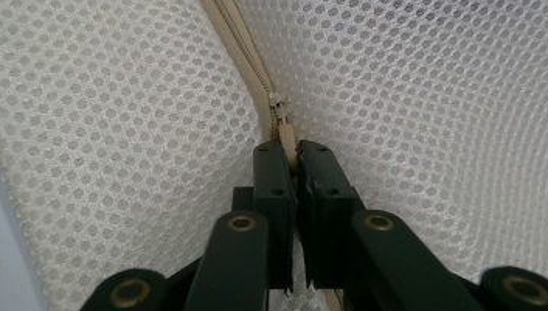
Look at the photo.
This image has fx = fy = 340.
How far is the spot at (423, 160) from me, looking through this camera?
11.9 centimeters
Depth reading at the spot at (360, 86)?
11.6 centimeters
Is the spot at (267, 199) located more distant from the camera compared to the spot at (443, 179)?
Nope
Which of these two is further from the camera: the spot at (505, 86), the spot at (264, 120)?
The spot at (505, 86)
Looking at this photo, what's the depth of the spot at (427, 182)?
12.0 centimeters
